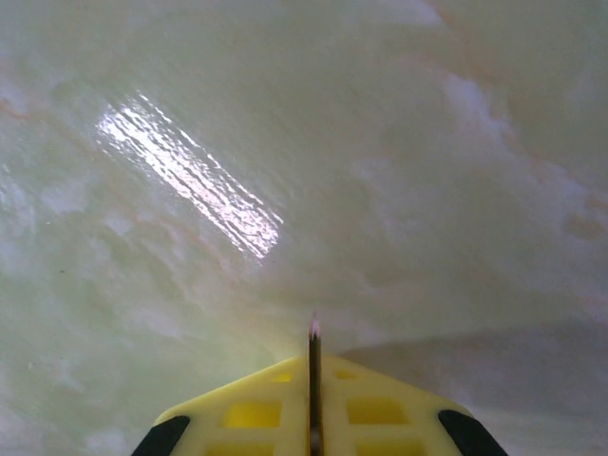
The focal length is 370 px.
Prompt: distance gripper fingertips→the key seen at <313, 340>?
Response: 10 mm in a straight line.

